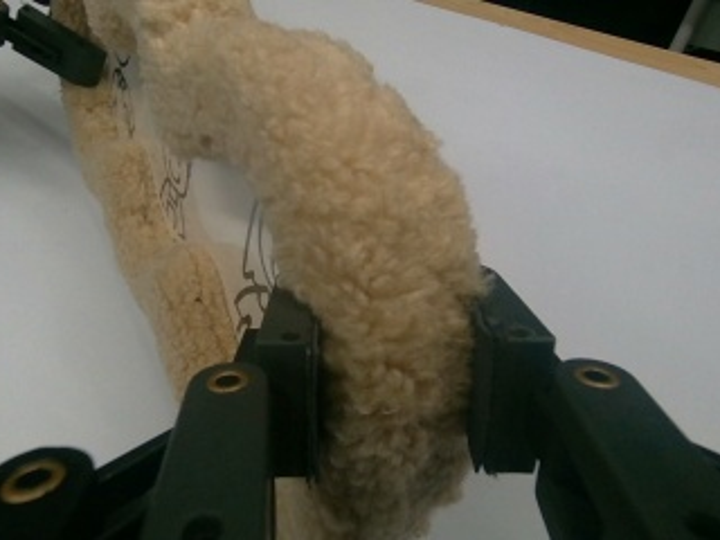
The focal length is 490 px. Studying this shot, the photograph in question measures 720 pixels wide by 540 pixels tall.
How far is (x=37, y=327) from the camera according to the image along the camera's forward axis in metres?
0.194

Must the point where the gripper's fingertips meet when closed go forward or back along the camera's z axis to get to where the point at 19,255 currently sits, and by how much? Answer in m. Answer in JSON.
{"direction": "forward", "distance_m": 0.107}

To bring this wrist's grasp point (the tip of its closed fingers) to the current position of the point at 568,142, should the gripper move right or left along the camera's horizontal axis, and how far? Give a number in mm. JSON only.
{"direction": "right", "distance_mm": 122}

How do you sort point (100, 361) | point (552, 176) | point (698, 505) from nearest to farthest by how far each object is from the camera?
point (698, 505) → point (100, 361) → point (552, 176)

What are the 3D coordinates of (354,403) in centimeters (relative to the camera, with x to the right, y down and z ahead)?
(-0.1, 2.0, 7.3)

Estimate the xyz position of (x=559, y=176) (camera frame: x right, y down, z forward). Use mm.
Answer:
(111, -52, 278)

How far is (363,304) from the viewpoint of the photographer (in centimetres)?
7.3

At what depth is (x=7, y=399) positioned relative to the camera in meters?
0.173

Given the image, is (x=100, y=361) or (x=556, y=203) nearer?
(x=100, y=361)

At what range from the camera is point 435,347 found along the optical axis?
0.245 feet

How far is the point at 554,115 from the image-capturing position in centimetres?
32.3

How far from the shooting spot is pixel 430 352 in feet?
0.244

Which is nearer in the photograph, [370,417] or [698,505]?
[698,505]

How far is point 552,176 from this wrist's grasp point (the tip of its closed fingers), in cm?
20.4

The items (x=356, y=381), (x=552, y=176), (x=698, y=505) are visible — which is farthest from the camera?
(x=552, y=176)

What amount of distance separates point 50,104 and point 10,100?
0.097ft

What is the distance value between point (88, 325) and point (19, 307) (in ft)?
0.111

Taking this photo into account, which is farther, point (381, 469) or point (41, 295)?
point (41, 295)

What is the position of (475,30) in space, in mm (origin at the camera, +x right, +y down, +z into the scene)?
(96, -200, 410)

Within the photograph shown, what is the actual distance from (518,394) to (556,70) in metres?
0.358

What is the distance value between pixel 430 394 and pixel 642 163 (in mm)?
278

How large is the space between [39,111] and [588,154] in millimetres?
342

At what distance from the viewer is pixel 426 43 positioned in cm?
38.8

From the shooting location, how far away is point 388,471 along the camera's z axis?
0.076 m

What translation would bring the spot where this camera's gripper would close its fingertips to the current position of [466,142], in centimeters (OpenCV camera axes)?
(6.0, -8.3, 18.4)

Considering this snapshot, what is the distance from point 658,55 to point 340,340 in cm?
44.4

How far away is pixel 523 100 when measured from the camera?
334 millimetres
